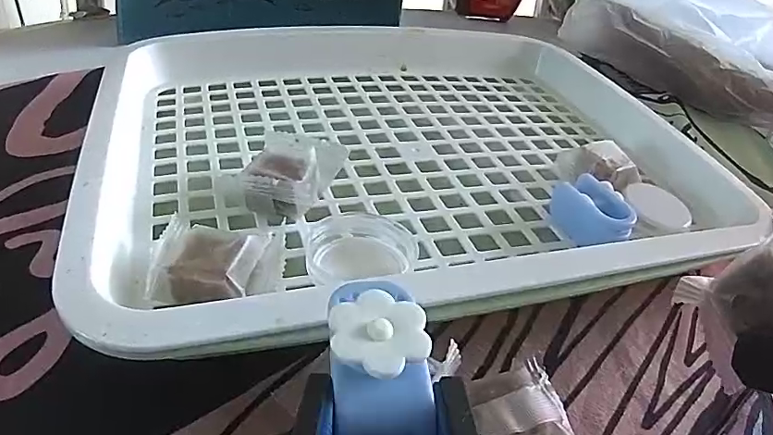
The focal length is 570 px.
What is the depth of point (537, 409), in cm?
16.0
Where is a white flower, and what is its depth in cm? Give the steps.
Position in the image: (378, 332)
Endpoints: (331, 333), (425, 333)
Size in pixels = 425 - 331 = 94 px
Actual size ~ 2.0 cm
Distance = focal length * actual size / size in pixels = 570 * 2.0 / 94 = 12.1 cm
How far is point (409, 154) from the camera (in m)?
0.284
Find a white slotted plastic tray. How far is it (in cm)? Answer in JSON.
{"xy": [450, 123], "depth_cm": 32.0}
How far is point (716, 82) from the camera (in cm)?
41.2
